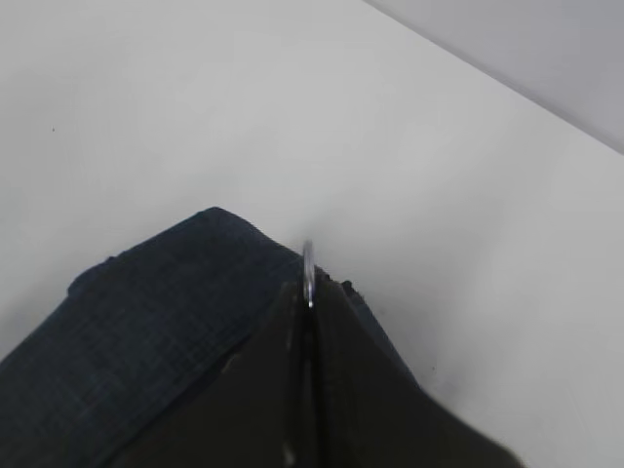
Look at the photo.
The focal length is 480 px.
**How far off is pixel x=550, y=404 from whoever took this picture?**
around 32.5 centimeters

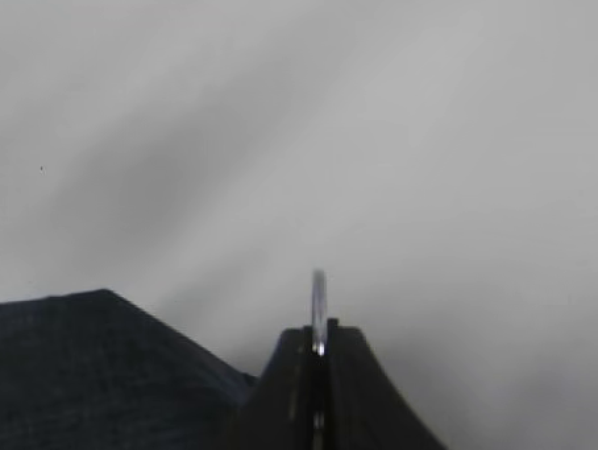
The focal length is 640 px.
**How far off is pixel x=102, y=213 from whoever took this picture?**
around 39.2 centimeters

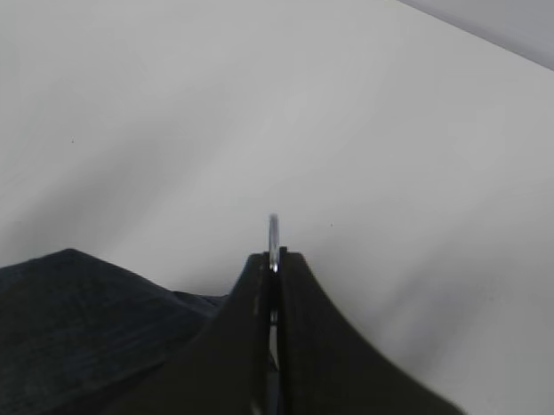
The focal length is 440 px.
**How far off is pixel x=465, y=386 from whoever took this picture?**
around 24.5 centimeters

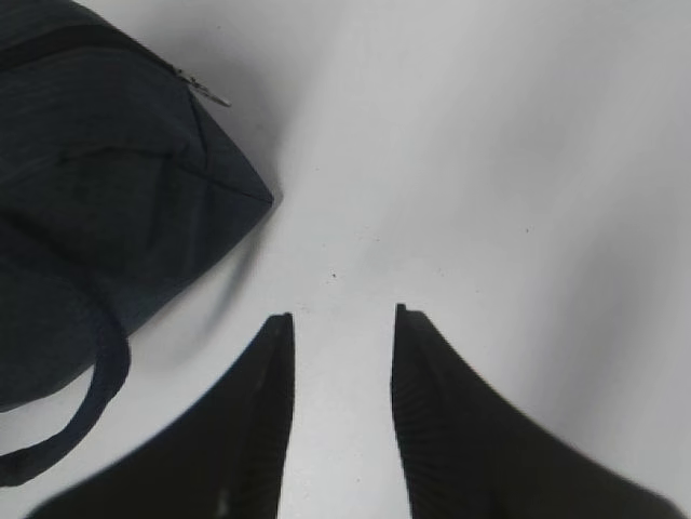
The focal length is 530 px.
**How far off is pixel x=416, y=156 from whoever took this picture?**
around 35.6 centimeters

